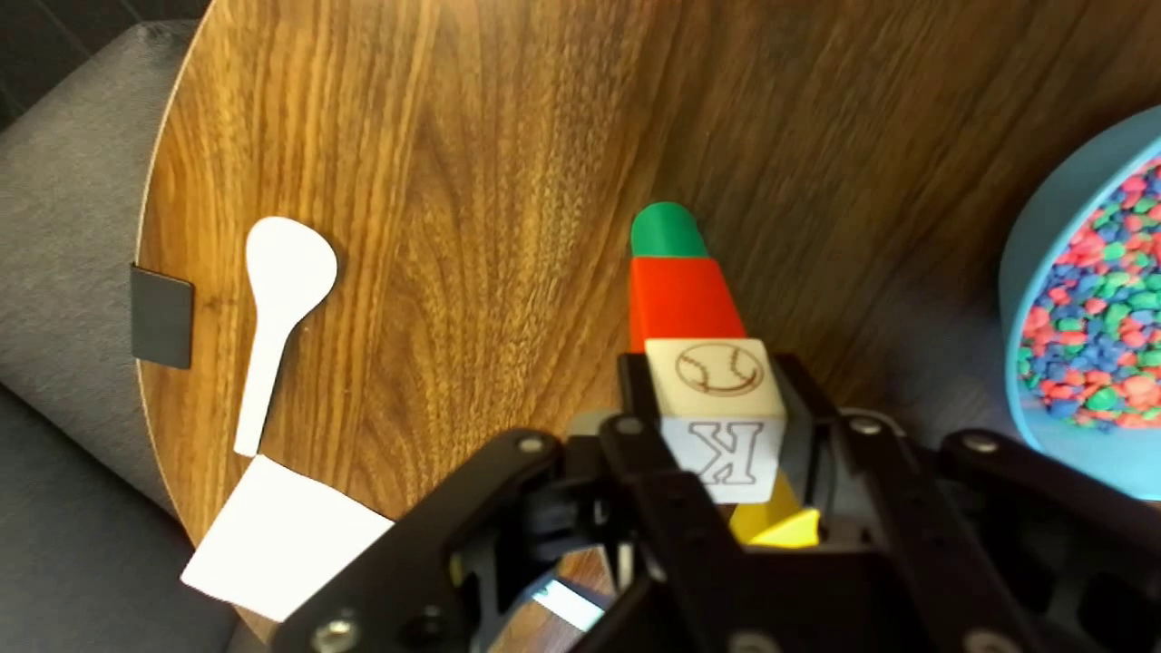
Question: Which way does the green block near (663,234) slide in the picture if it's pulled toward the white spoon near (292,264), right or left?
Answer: left

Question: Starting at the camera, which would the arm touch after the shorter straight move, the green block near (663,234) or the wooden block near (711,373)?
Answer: the wooden block

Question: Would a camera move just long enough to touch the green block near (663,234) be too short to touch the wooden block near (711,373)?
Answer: no

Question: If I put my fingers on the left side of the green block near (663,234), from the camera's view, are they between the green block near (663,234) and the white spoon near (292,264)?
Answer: yes

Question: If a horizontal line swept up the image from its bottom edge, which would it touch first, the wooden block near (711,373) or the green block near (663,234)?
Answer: the wooden block

